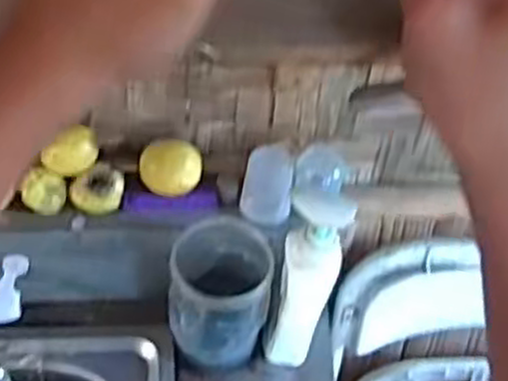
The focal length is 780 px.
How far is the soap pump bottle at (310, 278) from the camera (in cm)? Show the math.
Edges: (327, 191), (293, 367)
Actual size ≈ 17.3 cm
Size in pixels = sqrt((327 - 293)^2 + (367 - 191)^2) = 179 px
Depth = focal length * actual size / size in pixels = 780 * 17.3 / 179 = 75.4 cm
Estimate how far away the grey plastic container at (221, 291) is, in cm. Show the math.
Edges: (221, 214), (222, 369)
Actual size ≈ 16.0 cm
Size in pixels = sqrt((222 - 221)^2 + (369 - 214)^2) = 155 px
Depth = focal length * actual size / size in pixels = 780 * 16.0 / 155 = 80.5 cm
